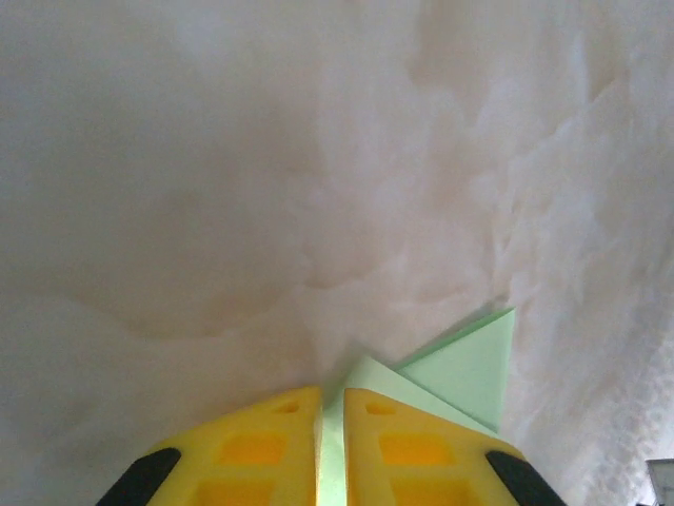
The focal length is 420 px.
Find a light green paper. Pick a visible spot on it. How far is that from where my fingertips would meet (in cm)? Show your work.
Where the fingertips would meet: at (333, 407), depth ≈ 9.4 cm
Light green paper: at (461, 368), depth ≈ 13.0 cm
Ahead = object depth − fingertip depth = 13.0 − 9.4 = 3.6 cm
Right of the fingertips ≈ 4.1 cm
Down from the fingertips ≈ 0.1 cm
Distance = √(ahead² + right² + down²) = √(3.6² + 4.1² + 0.1²) = 5.5 cm
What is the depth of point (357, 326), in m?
0.100
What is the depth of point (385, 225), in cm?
9.7
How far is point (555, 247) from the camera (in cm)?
15.6
